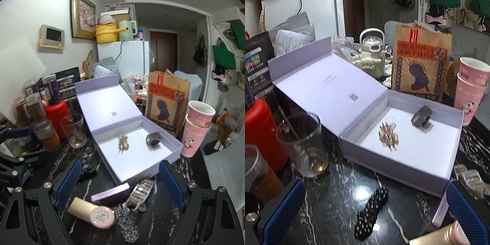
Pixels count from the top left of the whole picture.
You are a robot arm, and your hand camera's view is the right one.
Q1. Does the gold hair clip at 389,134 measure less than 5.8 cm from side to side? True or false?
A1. True

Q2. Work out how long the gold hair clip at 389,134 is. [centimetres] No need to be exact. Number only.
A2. 7

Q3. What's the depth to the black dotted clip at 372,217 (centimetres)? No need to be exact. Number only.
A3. 26

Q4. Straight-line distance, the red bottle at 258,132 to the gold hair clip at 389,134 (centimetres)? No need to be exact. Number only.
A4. 28

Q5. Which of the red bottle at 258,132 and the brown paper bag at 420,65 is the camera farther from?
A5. brown paper bag

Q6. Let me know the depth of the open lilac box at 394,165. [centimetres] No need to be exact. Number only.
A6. 30

